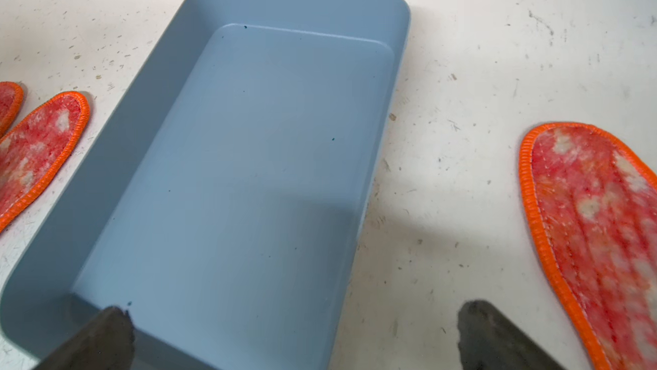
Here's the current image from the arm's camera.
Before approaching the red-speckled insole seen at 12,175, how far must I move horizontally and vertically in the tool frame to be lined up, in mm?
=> Move 229 mm left and 63 mm down.
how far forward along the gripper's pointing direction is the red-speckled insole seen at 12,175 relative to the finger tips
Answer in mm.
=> Something like 169 mm.
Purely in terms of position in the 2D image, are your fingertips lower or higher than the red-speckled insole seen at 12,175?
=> The fingertips are lower in the 2D image.
